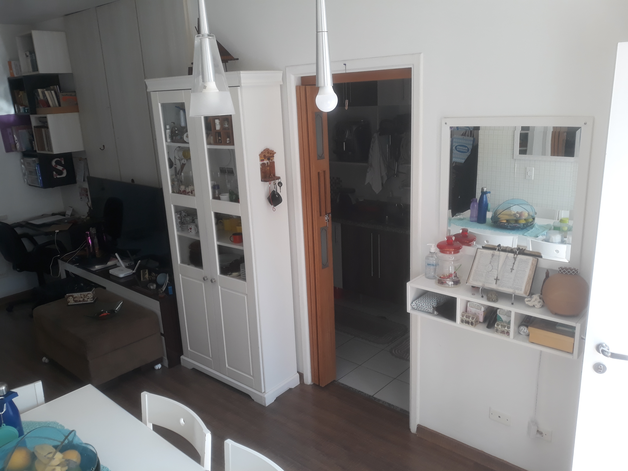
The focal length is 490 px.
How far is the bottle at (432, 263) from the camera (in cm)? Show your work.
Edge pixels: (432, 243), (430, 279)
True size ≈ 18.5 cm
Apparent size = √((432 − 430)² + (279 − 243)²) = 36 px
Depth = focal length × true size / apparent size = 490 × 18.5 / 36 = 251.8 cm
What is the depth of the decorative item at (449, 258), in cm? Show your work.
Edge pixels: (450, 235), (449, 287)
True size ≈ 26.0 cm
Apparent size = √((450 − 449)² + (287 − 235)²) = 52 px
Depth = focal length × true size / apparent size = 490 × 26.0 / 52 = 245.0 cm
